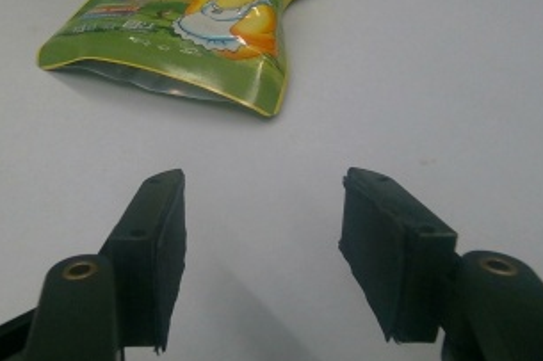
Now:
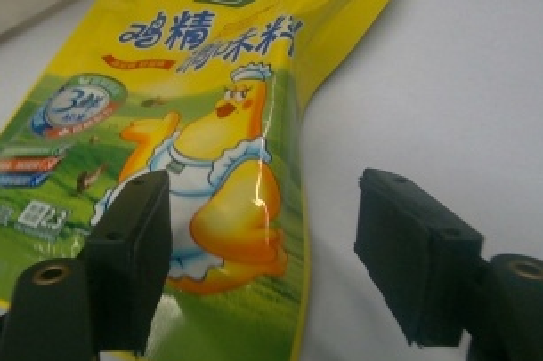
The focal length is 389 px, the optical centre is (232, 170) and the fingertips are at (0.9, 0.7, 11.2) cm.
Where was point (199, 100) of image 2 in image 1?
out of view
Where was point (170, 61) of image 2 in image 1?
out of view
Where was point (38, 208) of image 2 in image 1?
[134, 22]
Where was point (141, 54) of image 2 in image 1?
out of view
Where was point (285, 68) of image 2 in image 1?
out of view
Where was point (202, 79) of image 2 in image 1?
out of view
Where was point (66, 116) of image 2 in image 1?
out of view
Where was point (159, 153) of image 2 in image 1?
[206, 6]
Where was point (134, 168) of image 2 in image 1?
[192, 10]
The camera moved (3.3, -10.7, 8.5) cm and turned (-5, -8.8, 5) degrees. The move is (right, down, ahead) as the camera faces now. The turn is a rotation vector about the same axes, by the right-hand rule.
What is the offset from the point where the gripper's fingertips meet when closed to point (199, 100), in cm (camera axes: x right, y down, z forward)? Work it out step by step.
Same point in image 1: out of view, so can't triangulate
Depth ≈ 13.8 cm
Right of the camera = (x - centre x) × depth / focal length = (199 - 232) × 13.8 / 389 = -1.2 cm
Down from the camera = (y - centre y) × depth / focal length = (100 - 170) × 13.8 / 389 = -2.5 cm
Offset = (right, down, depth) - fingertips = (-1.2, -2.5, 13.8) - (0.9, 0.7, 11.2) = (-2.1, -3.2, 2.6) cm
If I closed now, would that point be between the fingertips? no
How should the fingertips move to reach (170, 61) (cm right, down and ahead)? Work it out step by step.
Same point in image 1: out of view, so can't triangulate
Depth ≈ 16.6 cm
Right of the camera = (x - centre x) × depth / focal length = (170 - 232) × 16.6 / 389 = -2.6 cm
Down from the camera = (y - centre y) × depth / focal length = (61 - 170) × 16.6 / 389 = -4.7 cm
Offset = (right, down, depth) - fingertips = (-2.6, -4.7, 16.6) - (0.9, 0.7, 11.2) = (-3.5, -5.4, 5.4) cm
If I closed now, would that point be between the fingertips? no
